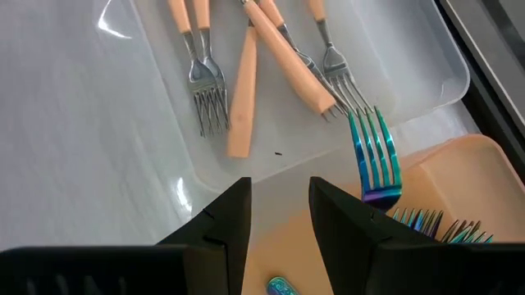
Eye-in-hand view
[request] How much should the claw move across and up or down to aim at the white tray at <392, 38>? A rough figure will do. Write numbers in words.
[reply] Ten centimetres to the right, six centimetres up.
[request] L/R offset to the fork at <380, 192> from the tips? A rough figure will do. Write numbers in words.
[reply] Six centimetres to the right.
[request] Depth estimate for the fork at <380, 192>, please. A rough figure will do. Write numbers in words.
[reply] Sixteen centimetres.
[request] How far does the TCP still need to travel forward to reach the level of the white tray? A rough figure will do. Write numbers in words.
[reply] Fifteen centimetres.
